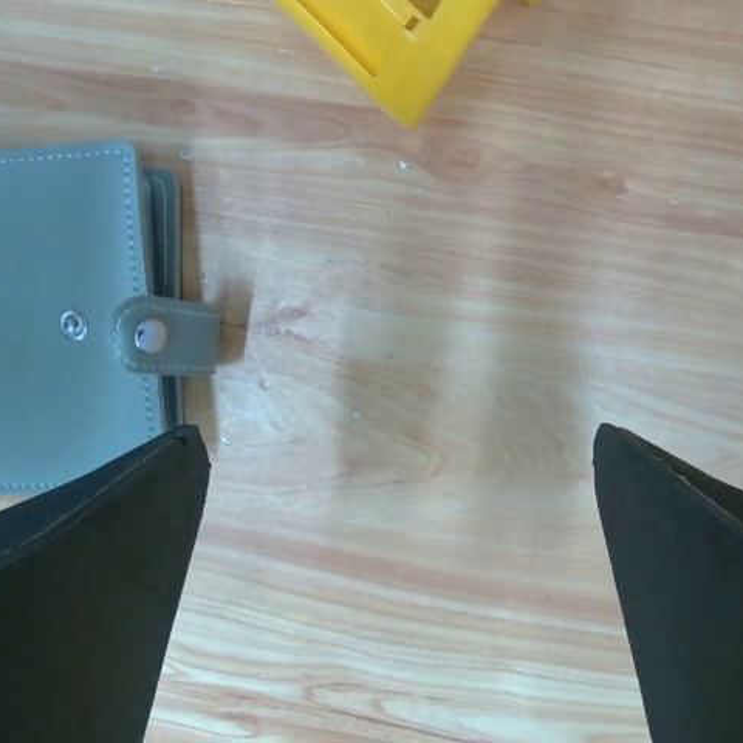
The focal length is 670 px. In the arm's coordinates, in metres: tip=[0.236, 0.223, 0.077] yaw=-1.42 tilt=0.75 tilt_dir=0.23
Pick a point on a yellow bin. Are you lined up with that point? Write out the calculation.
Yellow bin: at (398, 39)
Spot straight below the gripper: (398, 396)
Error right in the image ≈ 0.005 m
Error up in the image ≈ 0.094 m
Image right, in the arm's axes = (cos(yaw), sin(yaw)) = (cos(-1.42), sin(-1.42)) = (0.150, -0.989)
Image up, in the arm's axes = (-sin(yaw), cos(yaw)) = (0.989, 0.150)
Move = error right * image right + error up * image up = 0.005 * (0.150, -0.989) + 0.094 * (0.989, 0.150) = (0.094, 0.009) m
Goal = tip + move = (0.236, 0.223) + (0.094, 0.009) = (0.330, 0.232) m
Distance to move = sqrt(0.094^2 + 0.009^2) = 0.094 m
Lined up (within 0.02 m)? 0.094 >= 0.02, so no
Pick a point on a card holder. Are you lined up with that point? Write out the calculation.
Card holder: at (70, 344)
Spot straight below the gripper: (398, 396)
Error right in the image ≈ -0.097 m
Error up in the image ≈ 0.019 m
Image right, in the arm's axes = (cos(yaw), sin(yaw)) = (cos(-1.42), sin(-1.42)) = (0.150, -0.989)
Image up, in the arm's axes = (-sin(yaw), cos(yaw)) = (0.989, 0.150)
Move = error right * image right + error up * image up = -0.097 * (0.150, -0.989) + 0.019 * (0.989, 0.150) = (0.004, 0.099) m
Goal = tip + move = (0.236, 0.223) + (0.004, 0.099) = (0.240, 0.322) m
Distance to move = sqrt(0.004^2 + 0.099^2) = 0.099 m
Lined up (within 0.02 m)? 0.099 >= 0.02, so no
